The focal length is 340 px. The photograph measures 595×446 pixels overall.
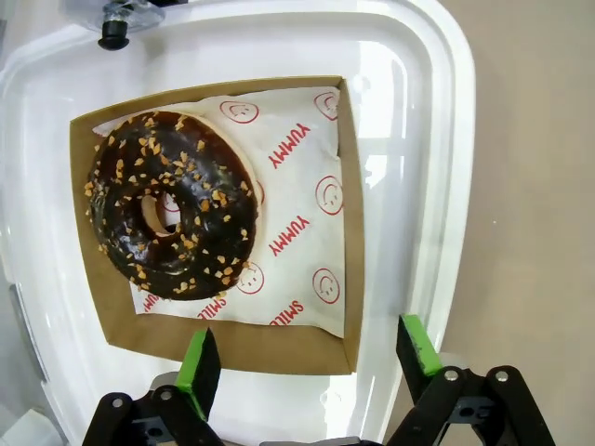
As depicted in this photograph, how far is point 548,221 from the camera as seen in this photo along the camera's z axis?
15.0 cm

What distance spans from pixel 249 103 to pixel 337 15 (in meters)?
0.057

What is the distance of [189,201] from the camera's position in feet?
0.436

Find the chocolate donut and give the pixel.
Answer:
(171, 205)

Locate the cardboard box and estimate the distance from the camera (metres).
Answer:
(244, 347), 0.169 metres

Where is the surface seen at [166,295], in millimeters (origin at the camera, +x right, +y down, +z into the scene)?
(-64, 34, 157)

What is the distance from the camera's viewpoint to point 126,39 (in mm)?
120

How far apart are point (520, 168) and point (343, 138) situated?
96 mm

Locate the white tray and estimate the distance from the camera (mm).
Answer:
(415, 139), 141 mm

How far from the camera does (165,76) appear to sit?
0.523 ft

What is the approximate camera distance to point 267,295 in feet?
0.587

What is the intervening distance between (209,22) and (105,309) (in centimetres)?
16.5

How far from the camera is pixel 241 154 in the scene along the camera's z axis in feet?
0.482

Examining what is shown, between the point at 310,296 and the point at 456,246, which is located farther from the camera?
the point at 310,296

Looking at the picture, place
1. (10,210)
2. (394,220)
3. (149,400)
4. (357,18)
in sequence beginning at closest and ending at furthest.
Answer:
(149,400), (357,18), (394,220), (10,210)

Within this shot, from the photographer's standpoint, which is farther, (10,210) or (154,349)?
(10,210)

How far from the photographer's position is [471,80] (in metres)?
0.117

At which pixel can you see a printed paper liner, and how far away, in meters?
[302, 186], 0.162 meters

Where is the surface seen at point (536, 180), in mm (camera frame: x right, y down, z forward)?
(128, -25, 146)

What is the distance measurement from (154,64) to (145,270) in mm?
111

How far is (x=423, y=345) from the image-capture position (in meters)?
0.111
